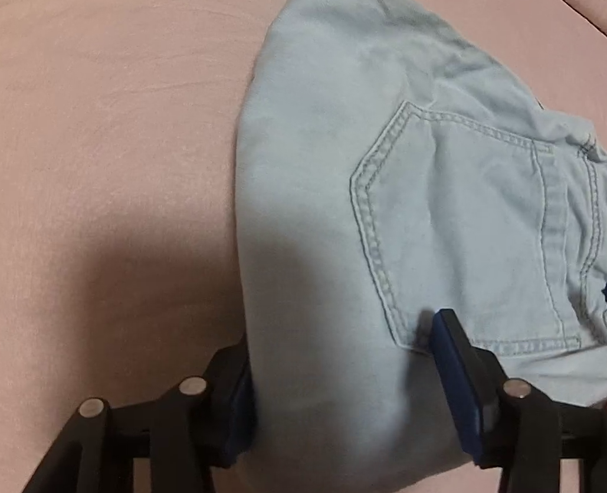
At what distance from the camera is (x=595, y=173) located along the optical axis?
17.0cm

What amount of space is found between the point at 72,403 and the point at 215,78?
129 mm

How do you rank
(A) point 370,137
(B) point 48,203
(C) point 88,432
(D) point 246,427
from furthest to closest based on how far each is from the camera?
(A) point 370,137, (B) point 48,203, (D) point 246,427, (C) point 88,432

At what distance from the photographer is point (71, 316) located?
0.098m

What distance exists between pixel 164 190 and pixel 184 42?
69mm

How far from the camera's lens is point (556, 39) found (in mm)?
253

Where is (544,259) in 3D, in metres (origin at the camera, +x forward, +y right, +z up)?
(0.147, 0.115, -0.008)

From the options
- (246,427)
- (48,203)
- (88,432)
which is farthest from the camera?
(48,203)

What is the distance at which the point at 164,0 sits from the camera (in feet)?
0.446

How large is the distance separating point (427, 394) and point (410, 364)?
1.1 cm

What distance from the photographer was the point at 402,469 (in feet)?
0.299

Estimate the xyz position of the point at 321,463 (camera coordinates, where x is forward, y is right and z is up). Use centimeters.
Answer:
(9.0, 0.3, -6.2)

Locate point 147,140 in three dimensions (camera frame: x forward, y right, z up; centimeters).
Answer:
(11.8, -5.7, 3.7)

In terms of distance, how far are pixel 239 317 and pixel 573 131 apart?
216mm

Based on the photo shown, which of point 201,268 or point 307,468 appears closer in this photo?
point 307,468

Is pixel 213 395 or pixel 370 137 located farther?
pixel 370 137

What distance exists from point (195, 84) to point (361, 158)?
71 millimetres

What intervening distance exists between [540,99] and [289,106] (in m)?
0.192

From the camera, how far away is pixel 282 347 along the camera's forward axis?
0.098 metres

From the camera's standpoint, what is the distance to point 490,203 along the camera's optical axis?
144 mm

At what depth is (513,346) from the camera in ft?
0.413

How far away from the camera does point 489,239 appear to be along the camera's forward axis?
0.138m

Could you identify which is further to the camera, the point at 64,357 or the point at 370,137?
the point at 370,137
